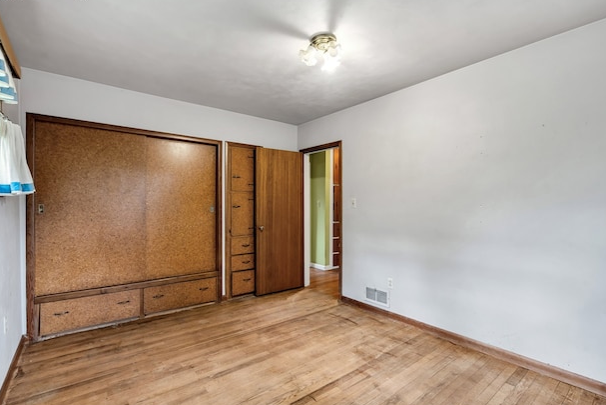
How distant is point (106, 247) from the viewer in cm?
296

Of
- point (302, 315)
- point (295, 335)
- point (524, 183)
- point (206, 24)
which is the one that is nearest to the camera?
point (206, 24)

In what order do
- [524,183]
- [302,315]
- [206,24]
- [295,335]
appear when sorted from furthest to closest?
[302,315], [295,335], [524,183], [206,24]

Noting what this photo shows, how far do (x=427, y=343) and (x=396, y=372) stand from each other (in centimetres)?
65

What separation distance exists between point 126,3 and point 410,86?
8.55ft

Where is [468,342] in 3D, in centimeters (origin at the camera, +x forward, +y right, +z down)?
(261, 148, 125)

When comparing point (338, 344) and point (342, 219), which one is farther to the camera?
point (342, 219)

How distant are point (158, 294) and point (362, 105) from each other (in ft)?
10.9

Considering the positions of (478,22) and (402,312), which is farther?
(402,312)

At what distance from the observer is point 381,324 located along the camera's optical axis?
3.08 meters

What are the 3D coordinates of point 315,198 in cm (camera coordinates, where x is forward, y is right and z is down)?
(570, 25, -8)

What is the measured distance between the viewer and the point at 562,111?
7.05 ft

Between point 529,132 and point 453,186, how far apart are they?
0.70 metres

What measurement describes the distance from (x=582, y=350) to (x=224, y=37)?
3.43 meters

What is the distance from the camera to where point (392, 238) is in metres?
3.24

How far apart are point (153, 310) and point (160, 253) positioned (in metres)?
0.64

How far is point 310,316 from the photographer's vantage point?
10.7ft

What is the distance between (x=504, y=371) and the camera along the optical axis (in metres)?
2.24

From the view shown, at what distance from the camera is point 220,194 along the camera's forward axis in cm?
372

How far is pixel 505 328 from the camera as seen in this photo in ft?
7.93

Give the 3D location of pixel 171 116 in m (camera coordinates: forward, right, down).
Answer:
(3.38, -1.58, -1.03)

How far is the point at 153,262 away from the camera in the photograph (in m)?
3.25

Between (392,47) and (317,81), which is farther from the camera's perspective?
(317,81)
